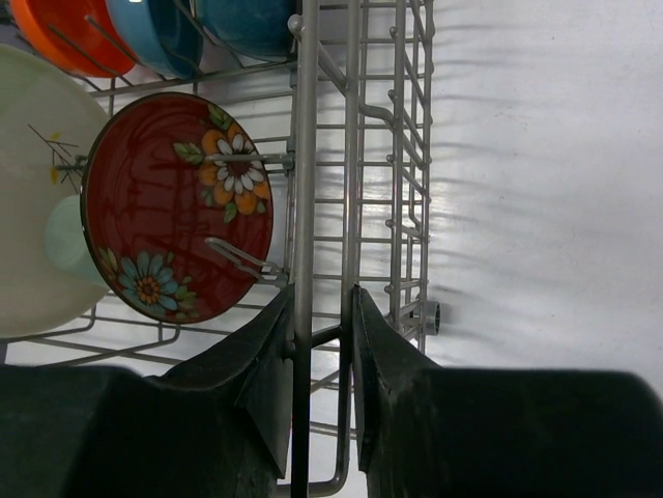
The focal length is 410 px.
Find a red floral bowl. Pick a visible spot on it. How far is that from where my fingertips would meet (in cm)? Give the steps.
Where the fingertips would meet: pixel (325, 297), depth: about 14.9 cm
Red floral bowl: pixel (176, 208), depth: about 27.7 cm
Ahead = object depth - fingertip depth = 27.7 - 14.9 = 12.8 cm
Right of the fingertips: about -10.6 cm
Down from the fingertips: about -4.5 cm
Distance = sqrt(ahead^2 + right^2 + down^2) = sqrt(12.8^2 + (-10.6)^2 + (-4.5)^2) = 17.2 cm
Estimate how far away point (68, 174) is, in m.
0.335
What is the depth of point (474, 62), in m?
0.329
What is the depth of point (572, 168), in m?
0.303
